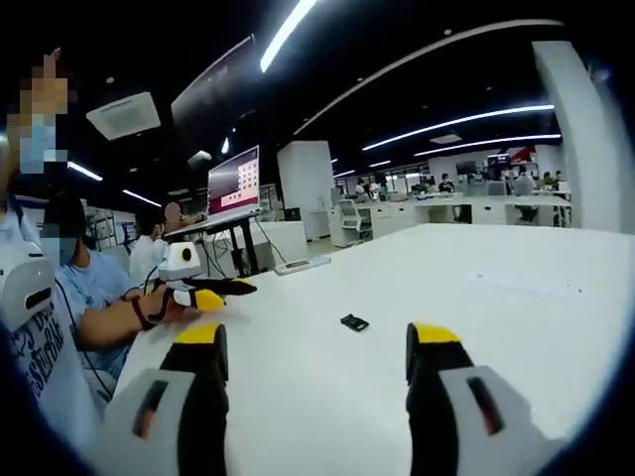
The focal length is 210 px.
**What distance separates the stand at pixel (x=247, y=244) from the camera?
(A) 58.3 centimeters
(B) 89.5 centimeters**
B

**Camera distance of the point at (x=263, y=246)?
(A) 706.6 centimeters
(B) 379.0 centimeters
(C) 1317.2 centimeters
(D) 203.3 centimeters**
D

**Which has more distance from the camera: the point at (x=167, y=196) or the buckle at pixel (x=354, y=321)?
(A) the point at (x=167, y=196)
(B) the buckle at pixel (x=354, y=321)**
A

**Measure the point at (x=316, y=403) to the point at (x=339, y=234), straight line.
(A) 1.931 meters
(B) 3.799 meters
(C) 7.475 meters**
B

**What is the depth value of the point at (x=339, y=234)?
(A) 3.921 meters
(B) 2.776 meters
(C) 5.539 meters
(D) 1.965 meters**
A

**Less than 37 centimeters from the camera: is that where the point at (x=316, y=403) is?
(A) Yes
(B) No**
A

